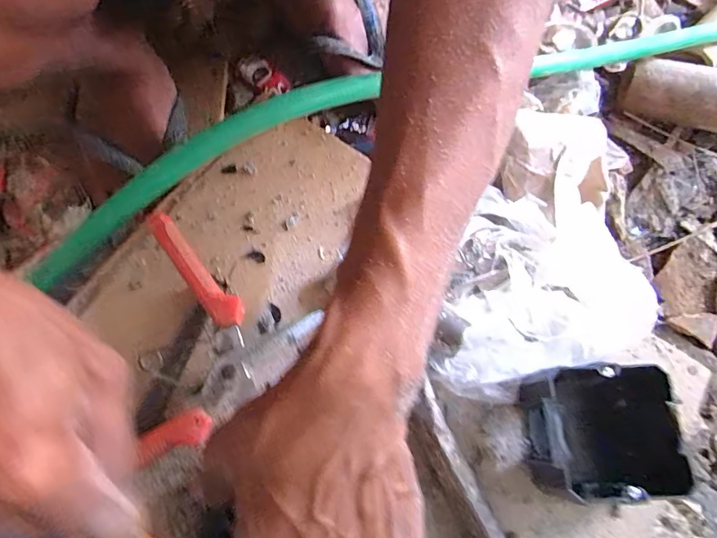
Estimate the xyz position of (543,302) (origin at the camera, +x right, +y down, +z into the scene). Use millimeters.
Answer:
(118, 22, 296)

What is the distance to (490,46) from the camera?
0.179 metres

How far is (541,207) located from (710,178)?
11.17 inches

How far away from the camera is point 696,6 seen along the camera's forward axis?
553mm

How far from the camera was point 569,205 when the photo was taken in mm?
343

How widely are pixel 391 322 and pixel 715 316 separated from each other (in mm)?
417

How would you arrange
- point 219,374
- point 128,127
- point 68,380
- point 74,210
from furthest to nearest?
point 74,210 → point 128,127 → point 219,374 → point 68,380

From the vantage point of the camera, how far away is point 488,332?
0.963ft

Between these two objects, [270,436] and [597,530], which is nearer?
[270,436]

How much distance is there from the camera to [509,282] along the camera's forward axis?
0.306 meters

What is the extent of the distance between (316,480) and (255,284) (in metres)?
0.154

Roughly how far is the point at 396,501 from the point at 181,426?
12.1cm

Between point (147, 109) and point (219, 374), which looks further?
point (147, 109)

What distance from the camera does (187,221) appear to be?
312mm

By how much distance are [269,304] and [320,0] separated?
0.333m

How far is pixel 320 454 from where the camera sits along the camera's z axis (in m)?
0.173

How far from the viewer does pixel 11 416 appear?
0.491 feet

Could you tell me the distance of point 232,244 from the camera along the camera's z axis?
0.310 m

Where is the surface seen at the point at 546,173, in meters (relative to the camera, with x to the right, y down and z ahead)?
(0.137, -0.070, 0.339)

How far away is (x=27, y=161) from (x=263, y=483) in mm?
471

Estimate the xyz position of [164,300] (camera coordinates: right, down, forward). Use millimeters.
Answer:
(-122, 20, 292)

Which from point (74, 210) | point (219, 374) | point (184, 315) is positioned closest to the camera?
point (219, 374)
